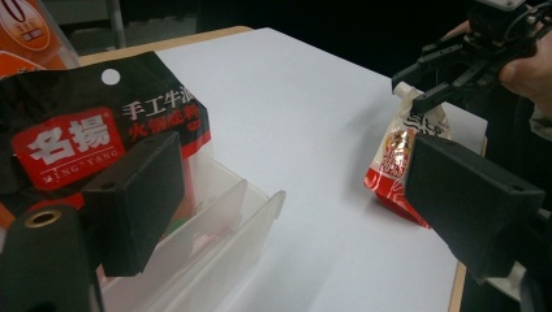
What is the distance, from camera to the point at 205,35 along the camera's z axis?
2.027 ft

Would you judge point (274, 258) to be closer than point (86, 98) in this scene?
No

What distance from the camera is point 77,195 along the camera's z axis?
0.140m

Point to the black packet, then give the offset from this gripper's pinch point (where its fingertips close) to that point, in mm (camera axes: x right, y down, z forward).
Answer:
[78, 139], offset (-101, -3, 29)

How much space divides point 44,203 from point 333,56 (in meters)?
0.592

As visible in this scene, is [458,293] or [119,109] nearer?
[119,109]

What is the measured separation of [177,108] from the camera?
6.75 inches

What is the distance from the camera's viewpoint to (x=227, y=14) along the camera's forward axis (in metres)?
1.382

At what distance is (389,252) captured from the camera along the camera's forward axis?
0.833ft

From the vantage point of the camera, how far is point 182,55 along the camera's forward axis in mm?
486

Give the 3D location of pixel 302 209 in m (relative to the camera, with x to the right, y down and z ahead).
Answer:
(0.026, 0.052, 0.274)

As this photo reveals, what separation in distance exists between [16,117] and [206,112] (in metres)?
0.098

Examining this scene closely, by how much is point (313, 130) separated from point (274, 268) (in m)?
0.207

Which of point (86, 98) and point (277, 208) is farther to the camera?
point (277, 208)

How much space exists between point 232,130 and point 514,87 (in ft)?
1.098

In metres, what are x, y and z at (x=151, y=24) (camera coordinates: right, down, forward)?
(-1.041, -1.109, 2.351)

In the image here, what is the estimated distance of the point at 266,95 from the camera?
43.2 centimetres

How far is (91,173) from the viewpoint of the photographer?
5.66 inches
